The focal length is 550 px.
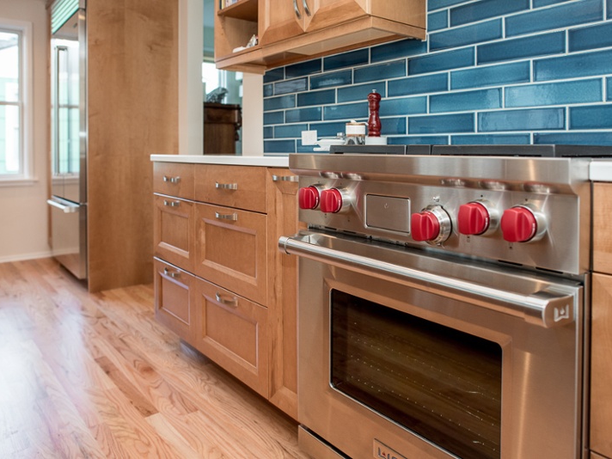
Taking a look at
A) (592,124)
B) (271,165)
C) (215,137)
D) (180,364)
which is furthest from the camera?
(215,137)

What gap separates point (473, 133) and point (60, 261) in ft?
11.6

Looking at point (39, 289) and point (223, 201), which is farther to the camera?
point (39, 289)

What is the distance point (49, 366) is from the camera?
2370mm

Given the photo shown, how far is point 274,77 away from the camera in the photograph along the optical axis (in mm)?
2597

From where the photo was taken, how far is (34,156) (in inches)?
182

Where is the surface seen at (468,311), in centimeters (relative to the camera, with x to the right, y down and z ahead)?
(31, 16, 105)

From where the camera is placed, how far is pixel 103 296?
3.55 metres

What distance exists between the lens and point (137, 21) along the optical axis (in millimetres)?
3659

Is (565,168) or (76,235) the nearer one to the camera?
(565,168)

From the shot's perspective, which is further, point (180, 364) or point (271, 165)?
point (180, 364)

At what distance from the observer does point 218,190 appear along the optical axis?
2.00 m

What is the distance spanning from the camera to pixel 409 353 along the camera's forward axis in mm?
1222

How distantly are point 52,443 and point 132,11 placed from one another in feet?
9.32

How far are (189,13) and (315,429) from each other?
303 centimetres

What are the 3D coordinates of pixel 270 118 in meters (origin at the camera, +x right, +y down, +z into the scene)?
(-0.17, -0.53, 2.65)

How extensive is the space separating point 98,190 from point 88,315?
0.89 m

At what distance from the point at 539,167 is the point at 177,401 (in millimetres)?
1604

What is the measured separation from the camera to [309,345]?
151cm

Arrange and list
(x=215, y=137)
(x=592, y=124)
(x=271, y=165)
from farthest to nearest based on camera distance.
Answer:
(x=215, y=137) > (x=271, y=165) > (x=592, y=124)

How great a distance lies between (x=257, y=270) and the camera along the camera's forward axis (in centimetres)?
181

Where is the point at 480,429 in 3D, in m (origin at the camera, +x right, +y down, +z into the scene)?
(0.34, 0.39, 1.07)

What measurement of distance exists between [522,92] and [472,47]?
9.3 inches
